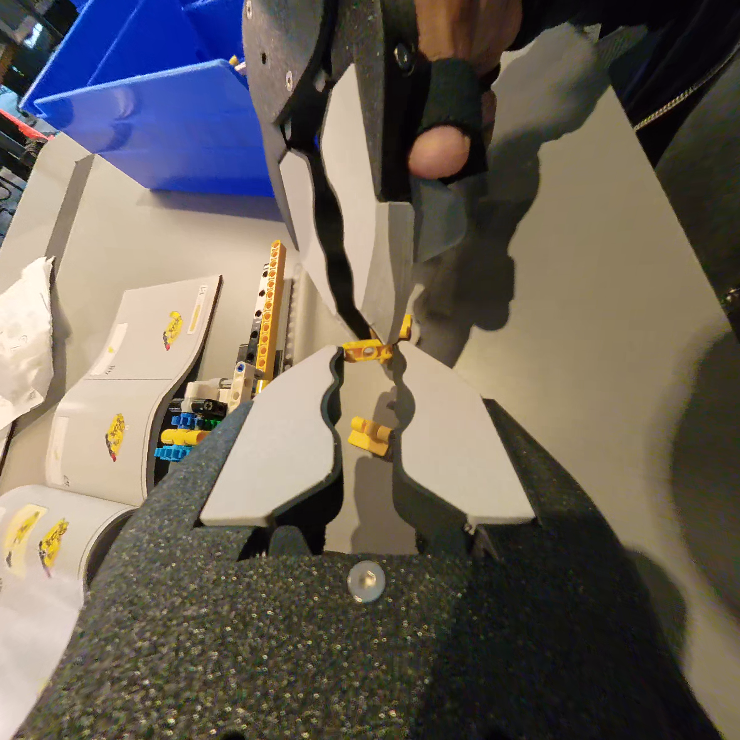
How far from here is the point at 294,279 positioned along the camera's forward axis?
0.237 m

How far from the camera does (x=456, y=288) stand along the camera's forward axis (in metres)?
0.186

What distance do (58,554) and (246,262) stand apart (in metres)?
0.231

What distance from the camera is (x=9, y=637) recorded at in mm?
207

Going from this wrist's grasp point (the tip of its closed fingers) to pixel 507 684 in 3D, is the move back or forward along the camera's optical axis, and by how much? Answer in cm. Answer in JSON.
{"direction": "back", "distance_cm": 10.4}

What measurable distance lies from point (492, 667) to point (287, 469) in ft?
0.165

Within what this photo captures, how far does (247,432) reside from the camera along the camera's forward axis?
8.3 cm

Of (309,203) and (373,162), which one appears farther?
(309,203)

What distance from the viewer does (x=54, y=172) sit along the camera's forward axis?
491 mm

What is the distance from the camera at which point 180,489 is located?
6.8 centimetres

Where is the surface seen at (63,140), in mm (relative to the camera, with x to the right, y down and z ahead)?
(-515, -384, 521)

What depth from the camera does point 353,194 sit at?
11.1cm

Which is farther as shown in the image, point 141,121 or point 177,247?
point 177,247

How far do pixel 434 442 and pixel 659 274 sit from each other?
0.156m

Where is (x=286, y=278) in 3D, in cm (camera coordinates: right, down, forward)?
(-6.5, -7.0, 24.0)

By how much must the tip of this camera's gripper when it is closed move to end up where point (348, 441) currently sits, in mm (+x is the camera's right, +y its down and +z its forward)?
(-12, 50, 34)

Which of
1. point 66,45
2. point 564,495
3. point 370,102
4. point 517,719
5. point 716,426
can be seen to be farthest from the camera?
point 66,45

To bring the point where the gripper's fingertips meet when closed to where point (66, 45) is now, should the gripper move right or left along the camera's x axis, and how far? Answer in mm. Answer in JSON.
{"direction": "left", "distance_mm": 276}

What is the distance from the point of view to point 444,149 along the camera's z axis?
0.101m

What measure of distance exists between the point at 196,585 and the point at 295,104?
15.8 cm

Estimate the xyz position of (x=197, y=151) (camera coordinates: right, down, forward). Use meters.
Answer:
(-0.135, -0.171, 0.243)

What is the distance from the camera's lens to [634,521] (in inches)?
5.01

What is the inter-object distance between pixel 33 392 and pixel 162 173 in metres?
0.251

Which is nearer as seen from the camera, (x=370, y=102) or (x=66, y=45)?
(x=370, y=102)

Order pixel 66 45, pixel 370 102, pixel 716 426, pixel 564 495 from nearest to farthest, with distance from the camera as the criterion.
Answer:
pixel 564 495
pixel 370 102
pixel 716 426
pixel 66 45

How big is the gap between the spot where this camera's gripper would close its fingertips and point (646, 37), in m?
0.242

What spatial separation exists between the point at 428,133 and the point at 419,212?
0.088 feet
